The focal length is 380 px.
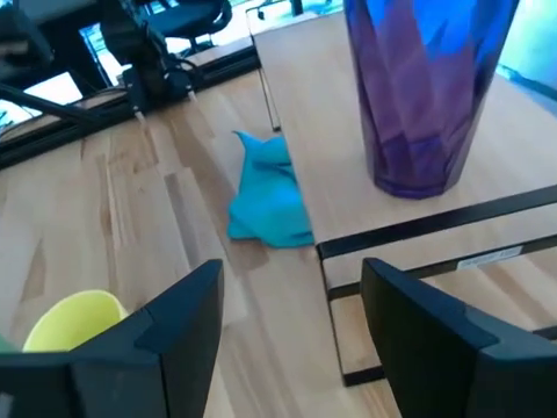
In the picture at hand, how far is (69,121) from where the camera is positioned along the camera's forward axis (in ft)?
2.357

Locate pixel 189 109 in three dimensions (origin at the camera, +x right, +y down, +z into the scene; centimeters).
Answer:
(-16.9, -18.8, 70.7)

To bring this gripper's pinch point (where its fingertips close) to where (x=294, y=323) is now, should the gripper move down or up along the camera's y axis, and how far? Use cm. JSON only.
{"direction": "down", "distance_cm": 9.4}

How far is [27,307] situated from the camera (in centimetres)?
44.7

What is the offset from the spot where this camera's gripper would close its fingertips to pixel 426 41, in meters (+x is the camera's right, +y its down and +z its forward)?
(0.063, -0.096, 0.068)

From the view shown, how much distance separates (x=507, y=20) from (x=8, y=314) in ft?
1.823

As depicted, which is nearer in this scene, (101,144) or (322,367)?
(322,367)

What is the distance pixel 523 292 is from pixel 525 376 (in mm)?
363

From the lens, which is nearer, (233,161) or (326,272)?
(326,272)

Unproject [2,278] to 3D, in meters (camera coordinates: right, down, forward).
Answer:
(-0.374, 0.094, 0.489)

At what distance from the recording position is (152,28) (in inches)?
26.36

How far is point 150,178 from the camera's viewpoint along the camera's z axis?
22.93 inches

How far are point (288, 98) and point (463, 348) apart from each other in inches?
13.56

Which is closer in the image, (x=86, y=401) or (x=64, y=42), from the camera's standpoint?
(x=86, y=401)

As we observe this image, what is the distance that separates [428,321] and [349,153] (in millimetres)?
240

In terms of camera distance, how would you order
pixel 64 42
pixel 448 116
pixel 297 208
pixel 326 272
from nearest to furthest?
pixel 448 116
pixel 326 272
pixel 297 208
pixel 64 42

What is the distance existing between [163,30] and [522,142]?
8.441ft

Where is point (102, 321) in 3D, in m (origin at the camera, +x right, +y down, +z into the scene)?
(-0.162, 0.103, 0.338)

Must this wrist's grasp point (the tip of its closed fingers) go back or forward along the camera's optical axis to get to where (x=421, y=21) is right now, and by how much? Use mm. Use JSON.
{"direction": "forward", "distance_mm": 61}

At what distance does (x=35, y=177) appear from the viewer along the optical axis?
0.651m

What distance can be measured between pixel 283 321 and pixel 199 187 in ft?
0.824

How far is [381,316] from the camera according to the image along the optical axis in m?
0.094

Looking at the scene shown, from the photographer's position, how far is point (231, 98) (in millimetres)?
708

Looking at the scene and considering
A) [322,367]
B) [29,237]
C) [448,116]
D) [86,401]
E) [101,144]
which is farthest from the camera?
[101,144]

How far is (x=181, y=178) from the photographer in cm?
56.7

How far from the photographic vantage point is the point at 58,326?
32.4 cm

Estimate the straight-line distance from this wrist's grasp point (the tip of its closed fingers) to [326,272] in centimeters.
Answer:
12.3
